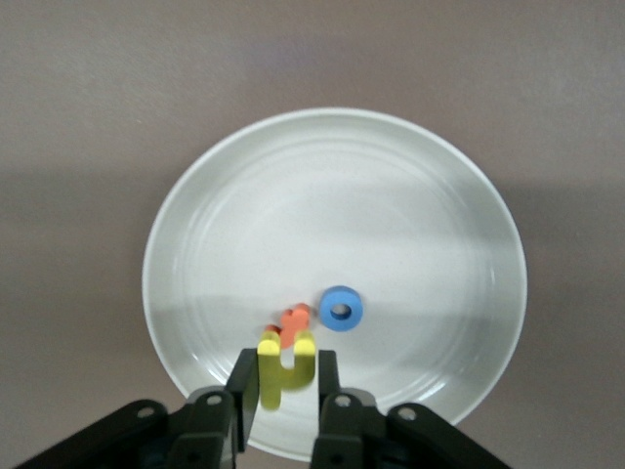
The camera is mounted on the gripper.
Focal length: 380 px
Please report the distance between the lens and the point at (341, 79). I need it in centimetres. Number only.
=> 19.2
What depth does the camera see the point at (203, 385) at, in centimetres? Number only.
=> 22.0
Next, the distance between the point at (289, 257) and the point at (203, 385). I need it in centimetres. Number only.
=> 9.2
